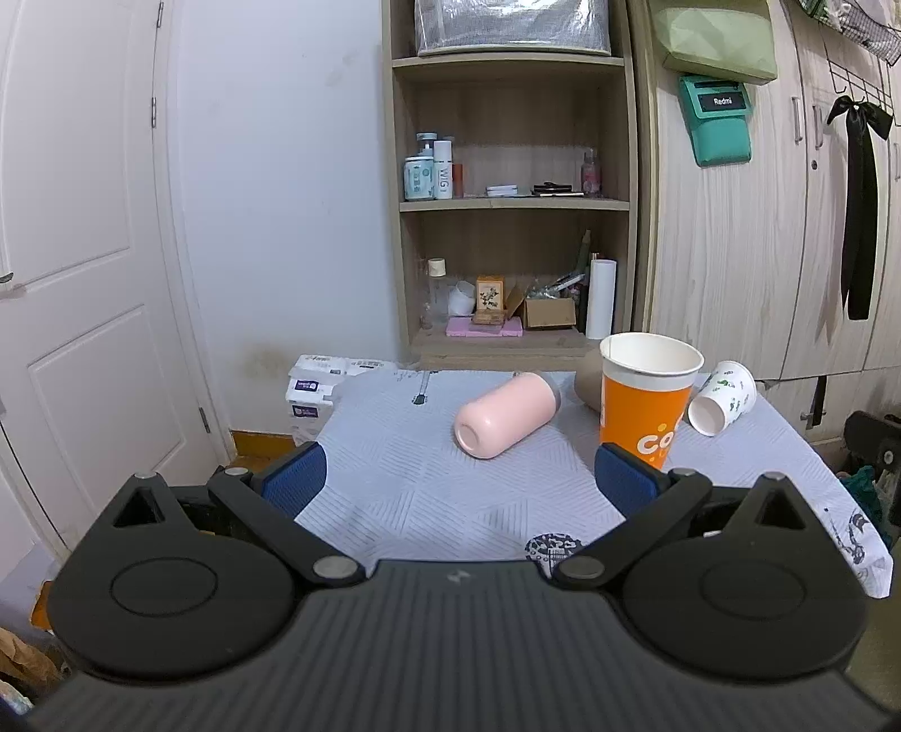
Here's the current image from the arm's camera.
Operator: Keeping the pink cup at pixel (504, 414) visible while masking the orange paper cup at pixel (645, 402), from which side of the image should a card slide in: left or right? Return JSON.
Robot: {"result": "right"}
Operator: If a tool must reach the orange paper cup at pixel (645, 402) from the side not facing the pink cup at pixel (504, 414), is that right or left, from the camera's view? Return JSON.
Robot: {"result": "right"}
